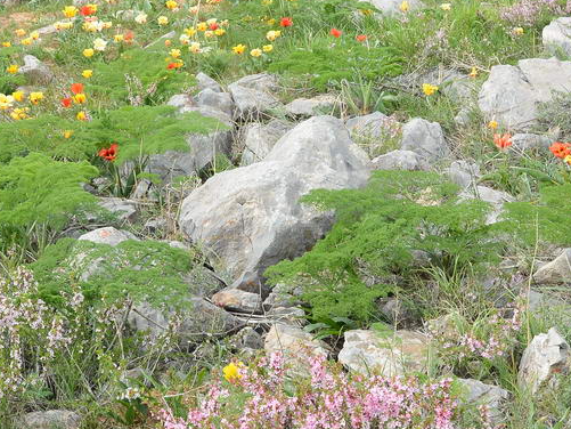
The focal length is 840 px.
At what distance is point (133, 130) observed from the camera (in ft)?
13.6

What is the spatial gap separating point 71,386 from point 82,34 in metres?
4.08

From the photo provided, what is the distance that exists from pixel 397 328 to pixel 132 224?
142 centimetres

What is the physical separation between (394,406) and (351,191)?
3.70 ft

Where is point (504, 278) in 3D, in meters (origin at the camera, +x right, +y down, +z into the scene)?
(0.87, 0.25, 3.42)

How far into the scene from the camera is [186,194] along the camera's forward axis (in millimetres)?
4242

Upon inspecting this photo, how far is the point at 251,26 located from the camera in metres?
6.31

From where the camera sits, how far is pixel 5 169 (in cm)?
362

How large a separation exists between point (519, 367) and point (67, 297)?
5.47 ft

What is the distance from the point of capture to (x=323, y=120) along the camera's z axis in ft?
13.5

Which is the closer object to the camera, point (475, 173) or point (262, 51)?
point (475, 173)

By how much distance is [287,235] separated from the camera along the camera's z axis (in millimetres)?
3583

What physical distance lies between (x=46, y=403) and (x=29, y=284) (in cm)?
44

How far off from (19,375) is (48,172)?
2.96 feet

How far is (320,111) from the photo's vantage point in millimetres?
5018

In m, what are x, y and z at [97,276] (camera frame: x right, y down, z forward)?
(-0.69, 0.22, 3.12)

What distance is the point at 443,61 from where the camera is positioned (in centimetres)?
549

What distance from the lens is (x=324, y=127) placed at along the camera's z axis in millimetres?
4065

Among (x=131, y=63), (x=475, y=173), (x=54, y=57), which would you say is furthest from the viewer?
(x=54, y=57)

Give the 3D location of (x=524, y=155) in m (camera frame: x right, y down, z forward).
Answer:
(1.23, -0.31, 4.34)

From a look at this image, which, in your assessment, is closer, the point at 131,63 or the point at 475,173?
the point at 475,173

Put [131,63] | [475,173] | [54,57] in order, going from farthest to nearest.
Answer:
[54,57] → [131,63] → [475,173]
